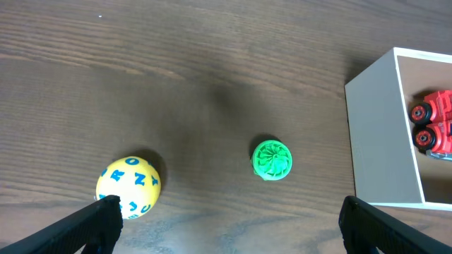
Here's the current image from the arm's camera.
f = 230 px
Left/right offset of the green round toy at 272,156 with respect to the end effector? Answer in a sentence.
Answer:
In the left-right direction, the green round toy at 272,156 is displaced from the claw by 5.7 cm to the right.
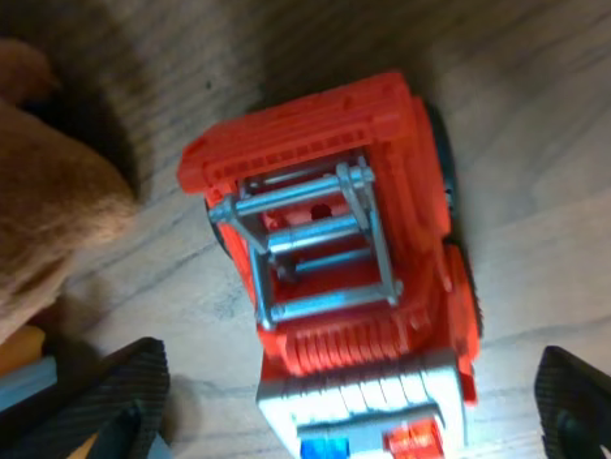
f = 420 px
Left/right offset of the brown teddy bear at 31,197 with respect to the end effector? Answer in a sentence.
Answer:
In the left-right direction, the brown teddy bear at 31,197 is displaced from the claw by 7.4 cm to the left.
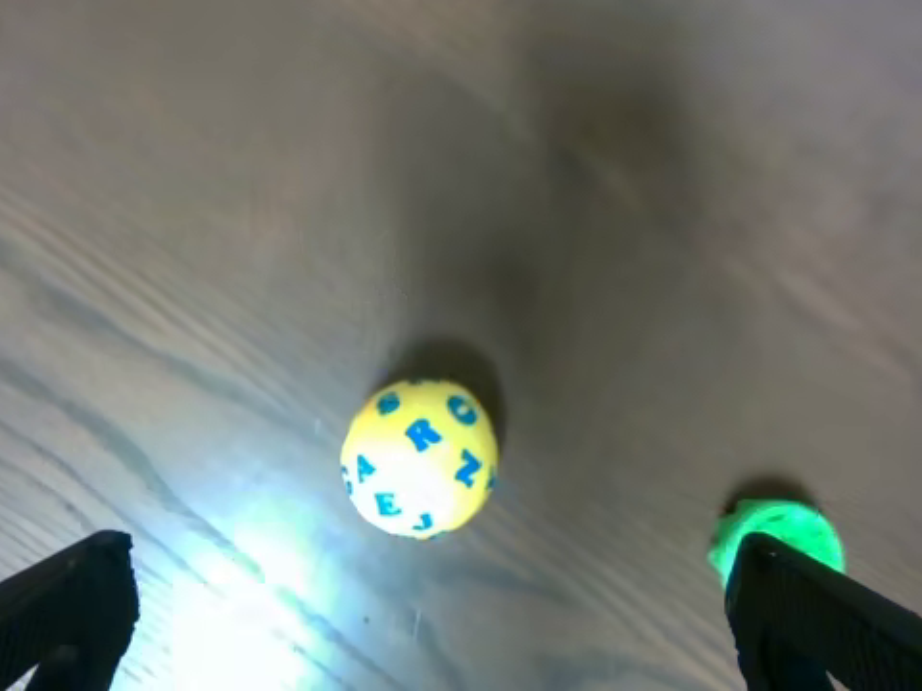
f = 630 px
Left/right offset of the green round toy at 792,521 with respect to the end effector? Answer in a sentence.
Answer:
In the left-right direction, the green round toy at 792,521 is displaced from the claw by 17.0 cm to the right.
